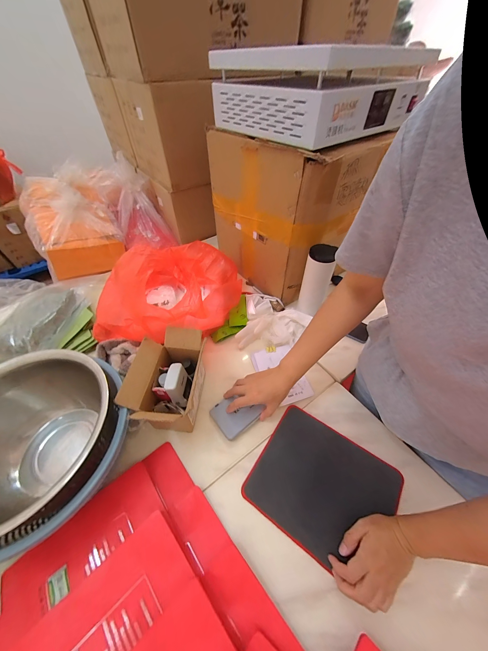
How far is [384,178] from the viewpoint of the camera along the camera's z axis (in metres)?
0.23

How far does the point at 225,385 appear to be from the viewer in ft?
1.92

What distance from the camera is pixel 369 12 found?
0.88 meters

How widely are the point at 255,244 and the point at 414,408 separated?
21.16 inches

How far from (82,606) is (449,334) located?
575 millimetres

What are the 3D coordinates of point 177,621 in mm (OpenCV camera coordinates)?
(-90, 403, 317)

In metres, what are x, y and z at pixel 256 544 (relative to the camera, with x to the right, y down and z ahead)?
(0.020, 0.362, 0.385)

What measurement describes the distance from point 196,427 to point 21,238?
2.22 metres

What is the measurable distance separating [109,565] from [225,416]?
0.28m

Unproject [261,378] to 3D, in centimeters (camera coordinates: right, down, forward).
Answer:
(3.6, 11.1, 48.9)

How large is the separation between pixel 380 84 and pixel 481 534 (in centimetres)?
74.9

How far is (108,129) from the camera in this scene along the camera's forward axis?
1094mm

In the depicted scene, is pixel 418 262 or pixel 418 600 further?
pixel 418 600

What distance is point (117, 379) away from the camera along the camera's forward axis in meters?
0.47

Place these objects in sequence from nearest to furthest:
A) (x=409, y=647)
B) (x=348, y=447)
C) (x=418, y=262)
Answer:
(x=418, y=262), (x=409, y=647), (x=348, y=447)

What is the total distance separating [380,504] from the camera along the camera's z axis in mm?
410

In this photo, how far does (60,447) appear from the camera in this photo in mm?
480

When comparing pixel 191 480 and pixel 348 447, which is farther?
pixel 348 447

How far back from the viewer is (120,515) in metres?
0.40

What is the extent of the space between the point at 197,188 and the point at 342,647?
1.15 meters

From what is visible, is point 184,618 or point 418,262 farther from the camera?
point 184,618

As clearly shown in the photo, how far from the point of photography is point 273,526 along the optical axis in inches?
15.77

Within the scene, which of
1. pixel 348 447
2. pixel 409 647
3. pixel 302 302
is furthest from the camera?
pixel 302 302
